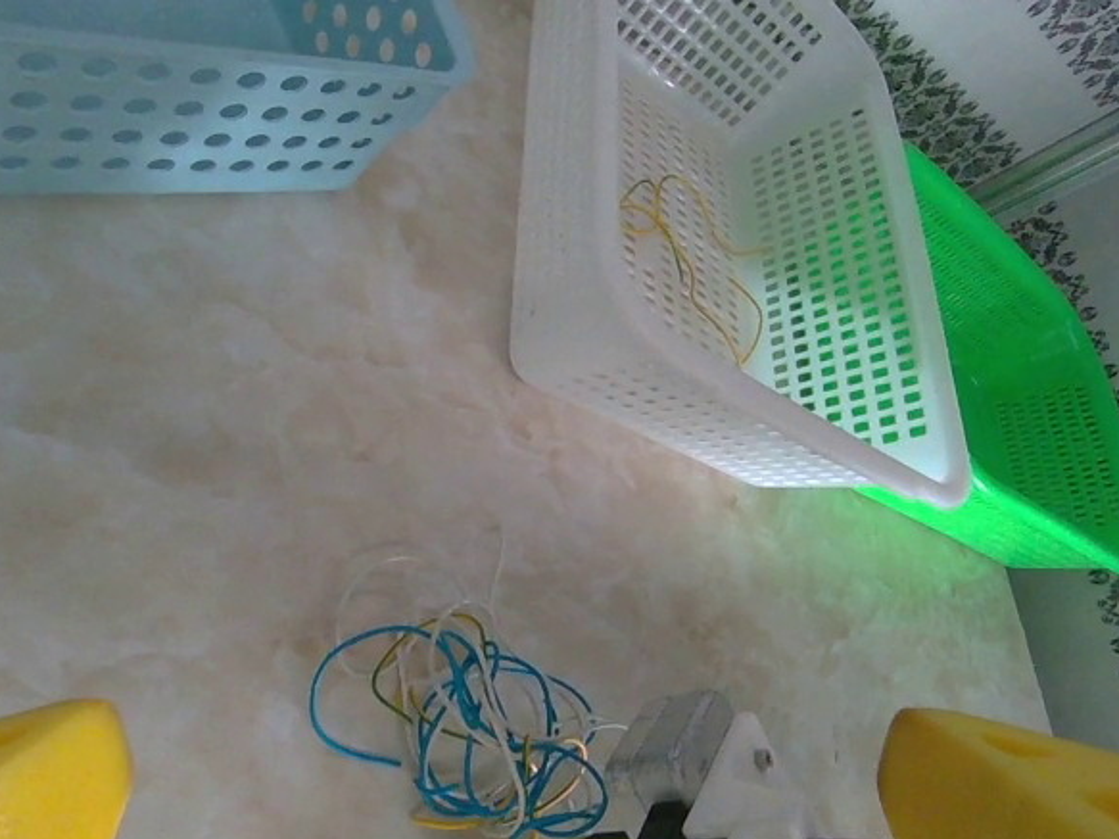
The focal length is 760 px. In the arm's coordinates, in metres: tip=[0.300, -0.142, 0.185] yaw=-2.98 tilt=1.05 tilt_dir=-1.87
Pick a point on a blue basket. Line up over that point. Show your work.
Blue basket: at (22, 95)
Spot straight below the gripper: (134, 777)
Error right in the image ~ -0.078 m
Error up in the image ~ 0.164 m
Image right, in the arm's axes = (cos(yaw), sin(yaw)) = (cos(-2.98), sin(-2.98)) = (-0.987, -0.161)
Image up, in the arm's axes = (-sin(yaw), cos(yaw)) = (0.161, -0.987)
Move = error right * image right + error up * image up = -0.078 * (-0.987, -0.161) + 0.164 * (0.161, -0.987) = (0.103, -0.149) m
New position = tip + move = (0.300, -0.142) + (0.103, -0.149) = (0.403, -0.291) m
Length of the move = sqrt(0.103**2 + (-0.149)**2) = 0.181 m
Lined up already (within 0.02 m)? 0.181 >= 0.02, so no
